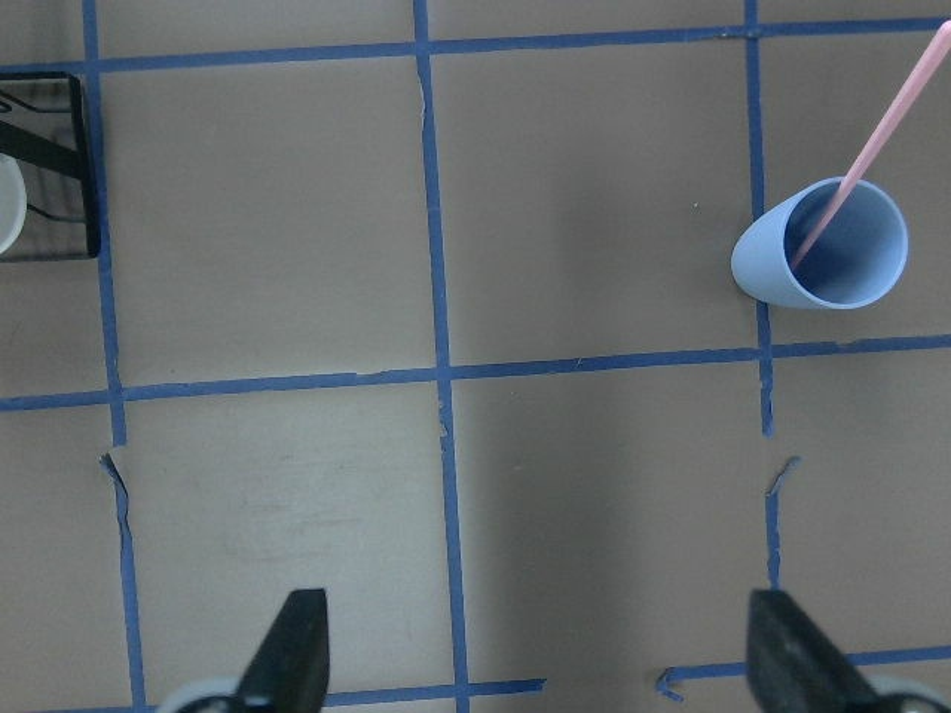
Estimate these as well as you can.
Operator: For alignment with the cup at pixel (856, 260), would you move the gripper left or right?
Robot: right
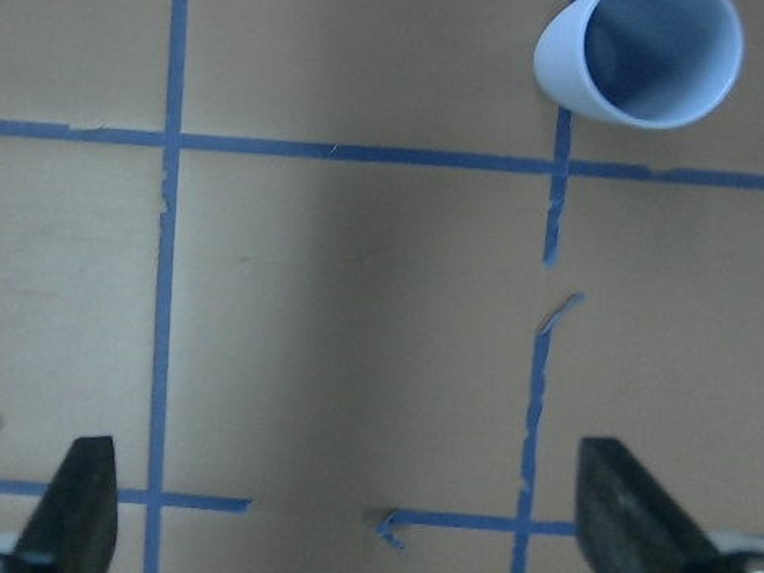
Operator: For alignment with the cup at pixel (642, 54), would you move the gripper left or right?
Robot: right
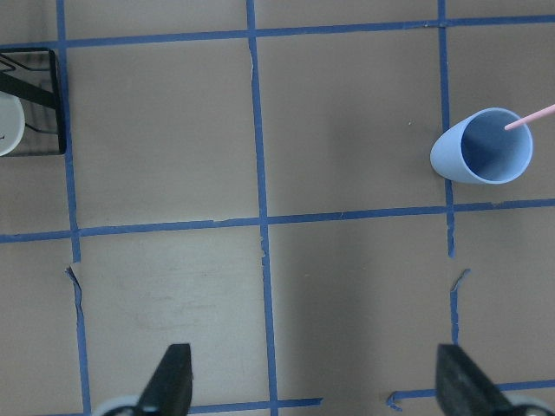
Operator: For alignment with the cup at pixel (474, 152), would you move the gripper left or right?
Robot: right
